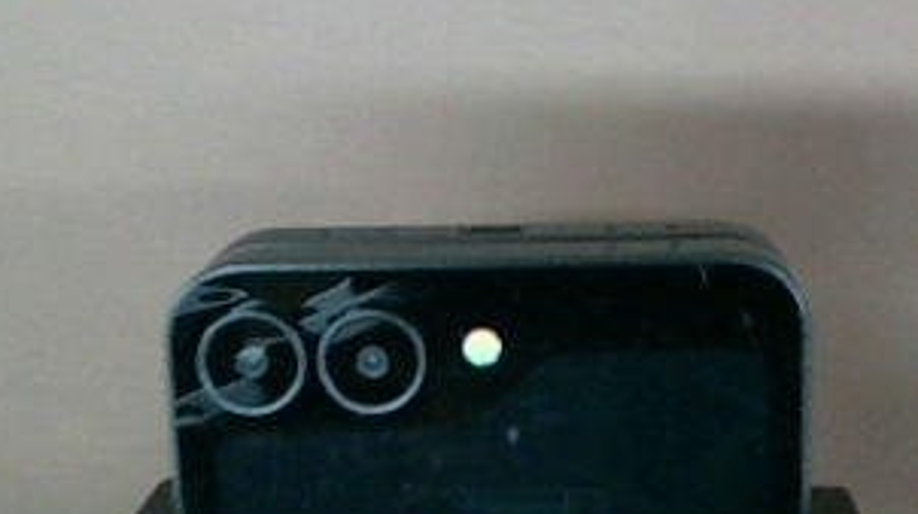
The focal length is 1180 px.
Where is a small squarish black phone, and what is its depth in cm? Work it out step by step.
Location: (490, 463)
Endpoints: (180, 512), (804, 512)
Size in pixels = 804 − 180 = 624 px
Real size ≈ 6.9 cm
Distance = focal length × real size / size in pixels = 1180 × 6.9 / 624 = 13.0 cm
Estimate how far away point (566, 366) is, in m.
0.128
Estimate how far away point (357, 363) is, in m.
0.128
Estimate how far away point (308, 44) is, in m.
0.225
